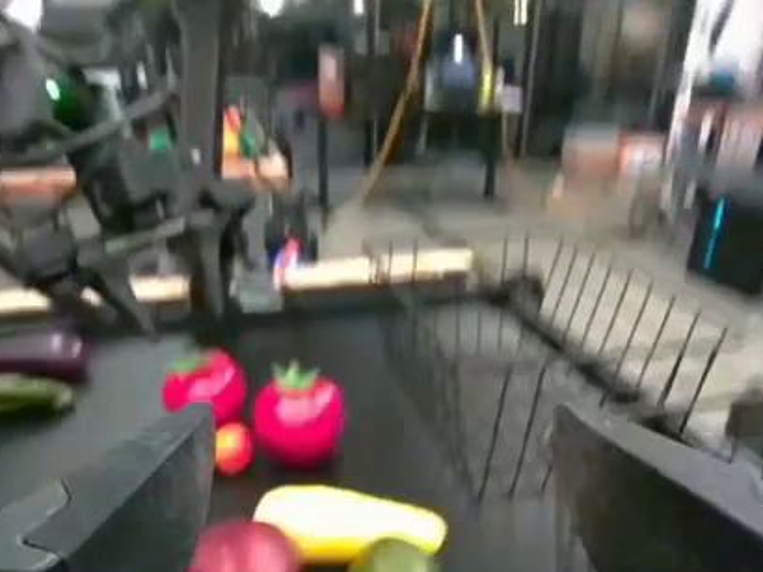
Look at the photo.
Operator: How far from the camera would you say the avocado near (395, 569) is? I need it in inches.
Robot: 11.9
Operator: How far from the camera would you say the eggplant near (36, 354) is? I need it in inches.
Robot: 20.9
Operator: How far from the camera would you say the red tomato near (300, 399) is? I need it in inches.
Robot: 17.3
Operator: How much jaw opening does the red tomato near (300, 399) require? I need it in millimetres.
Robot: 67
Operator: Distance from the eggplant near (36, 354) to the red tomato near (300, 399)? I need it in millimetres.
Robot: 259
